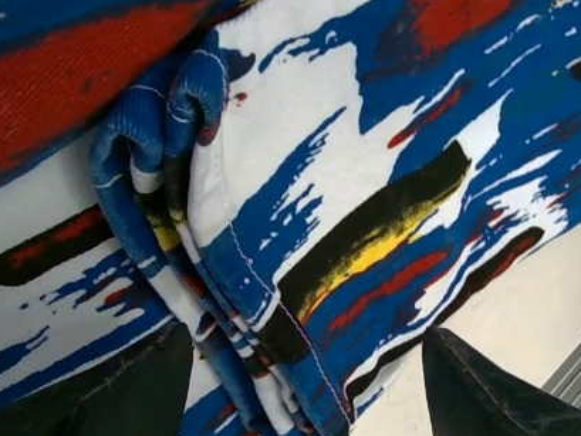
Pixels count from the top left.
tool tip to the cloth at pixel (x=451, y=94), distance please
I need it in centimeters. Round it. roughly 12 cm
